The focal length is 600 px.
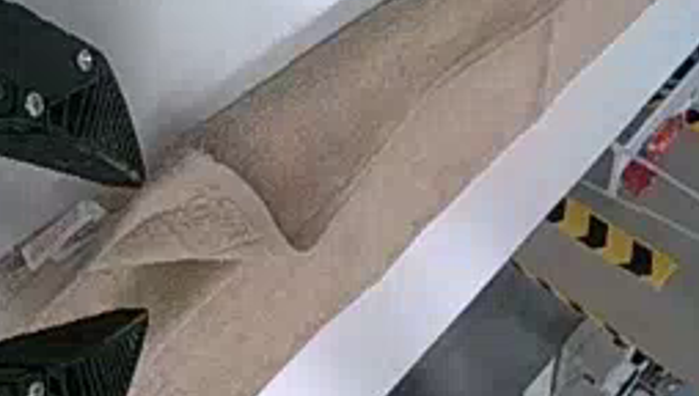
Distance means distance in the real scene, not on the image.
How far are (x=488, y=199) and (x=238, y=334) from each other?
29.5 centimetres

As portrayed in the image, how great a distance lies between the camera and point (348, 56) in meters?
0.327

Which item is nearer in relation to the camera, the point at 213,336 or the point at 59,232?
the point at 59,232

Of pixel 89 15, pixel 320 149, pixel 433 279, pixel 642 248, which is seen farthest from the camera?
pixel 642 248

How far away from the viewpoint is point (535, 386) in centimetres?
659.4

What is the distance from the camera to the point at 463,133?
0.432 m

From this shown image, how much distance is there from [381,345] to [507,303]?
11.816 feet

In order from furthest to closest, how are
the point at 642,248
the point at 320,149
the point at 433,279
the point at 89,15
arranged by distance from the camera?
the point at 642,248, the point at 433,279, the point at 320,149, the point at 89,15

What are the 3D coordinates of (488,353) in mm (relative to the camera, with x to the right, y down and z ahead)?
(1032, 1158, 4357)

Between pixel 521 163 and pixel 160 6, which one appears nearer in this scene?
pixel 160 6

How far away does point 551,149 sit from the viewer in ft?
2.022

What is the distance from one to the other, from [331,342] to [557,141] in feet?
1.039

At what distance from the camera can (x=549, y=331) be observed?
5492 millimetres

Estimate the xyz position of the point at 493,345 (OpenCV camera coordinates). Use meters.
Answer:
(1.071, 1.094, 4.351)

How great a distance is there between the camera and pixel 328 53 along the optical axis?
330 mm

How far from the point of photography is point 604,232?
7.419ft

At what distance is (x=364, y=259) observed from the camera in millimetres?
424

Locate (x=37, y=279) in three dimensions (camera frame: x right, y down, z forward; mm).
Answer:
(-144, 38, 273)

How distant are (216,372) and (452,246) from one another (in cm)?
27.0

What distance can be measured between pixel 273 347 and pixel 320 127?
166 mm

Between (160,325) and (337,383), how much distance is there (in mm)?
253

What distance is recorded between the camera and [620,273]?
229.5 centimetres

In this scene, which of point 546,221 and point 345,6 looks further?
point 546,221
